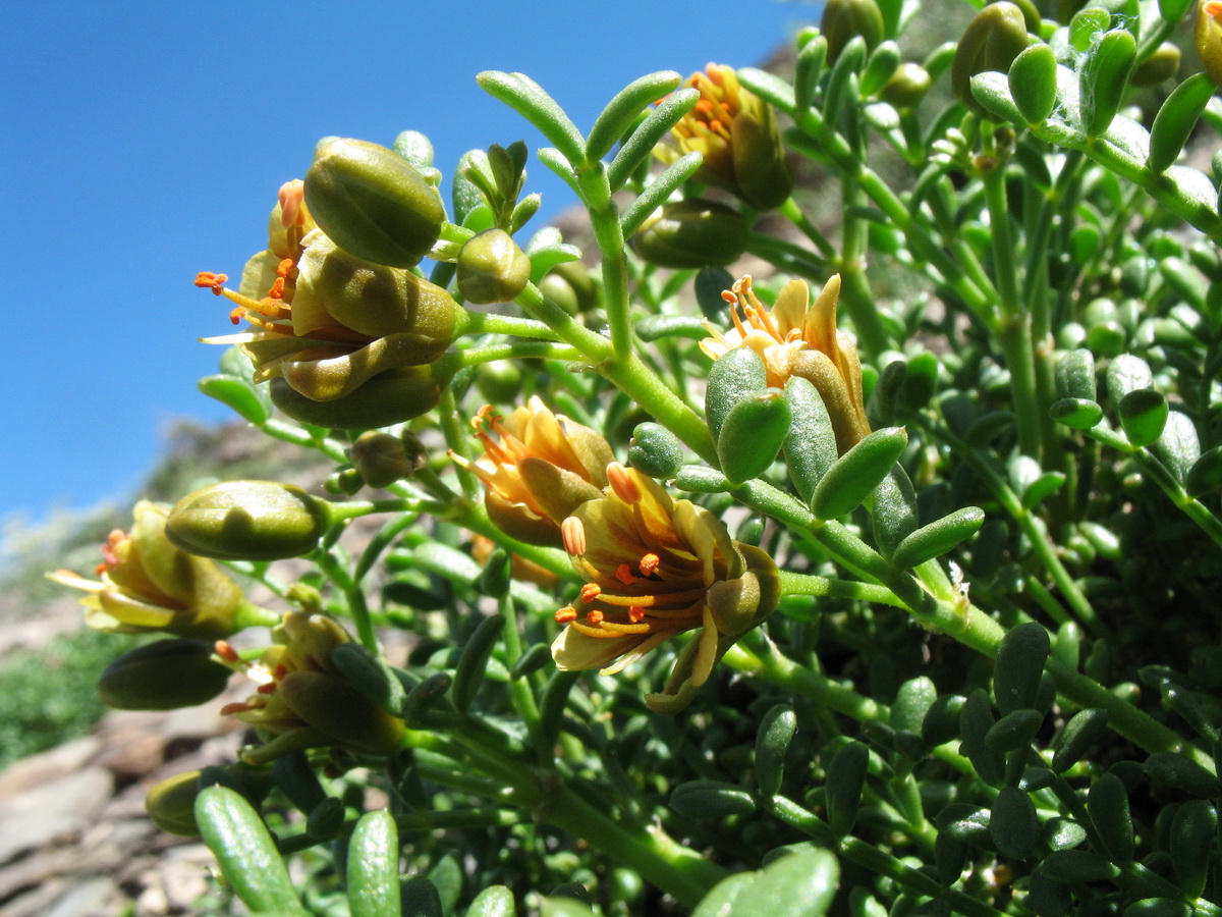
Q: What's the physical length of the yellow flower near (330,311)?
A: 1.8 cm.
